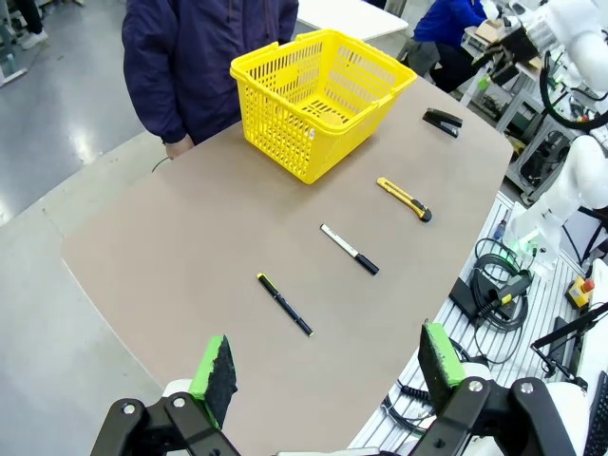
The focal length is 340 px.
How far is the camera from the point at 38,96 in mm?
1917

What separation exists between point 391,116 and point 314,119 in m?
0.47

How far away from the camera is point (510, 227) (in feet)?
3.15

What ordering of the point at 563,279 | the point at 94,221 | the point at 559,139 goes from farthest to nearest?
the point at 559,139
the point at 563,279
the point at 94,221

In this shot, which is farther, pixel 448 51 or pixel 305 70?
pixel 448 51

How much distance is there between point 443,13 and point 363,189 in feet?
7.45

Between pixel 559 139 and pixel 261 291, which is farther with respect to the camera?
pixel 559 139

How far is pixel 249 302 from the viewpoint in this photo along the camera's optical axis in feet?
1.79

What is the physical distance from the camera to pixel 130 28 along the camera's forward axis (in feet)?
1.94

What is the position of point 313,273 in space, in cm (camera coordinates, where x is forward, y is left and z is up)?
(59.8, -1.8, -7.1)

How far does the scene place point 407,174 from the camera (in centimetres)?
78.7

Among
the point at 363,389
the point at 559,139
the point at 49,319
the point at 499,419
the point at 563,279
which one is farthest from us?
the point at 559,139

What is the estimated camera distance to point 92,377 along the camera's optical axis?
45.02 inches

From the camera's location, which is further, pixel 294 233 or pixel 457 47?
pixel 457 47

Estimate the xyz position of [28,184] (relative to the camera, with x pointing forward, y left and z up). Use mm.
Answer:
(1528, 1596, 277)

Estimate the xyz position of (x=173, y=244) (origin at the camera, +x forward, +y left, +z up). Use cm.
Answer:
(57.1, 22.6, -2.1)

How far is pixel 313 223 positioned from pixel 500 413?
1.903 feet

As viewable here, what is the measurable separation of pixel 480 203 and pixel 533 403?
2.716ft

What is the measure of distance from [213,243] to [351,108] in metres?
0.51

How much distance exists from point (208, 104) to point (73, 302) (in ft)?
3.69

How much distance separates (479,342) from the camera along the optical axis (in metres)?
0.74

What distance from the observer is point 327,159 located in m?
0.64

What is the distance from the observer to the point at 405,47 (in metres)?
2.56
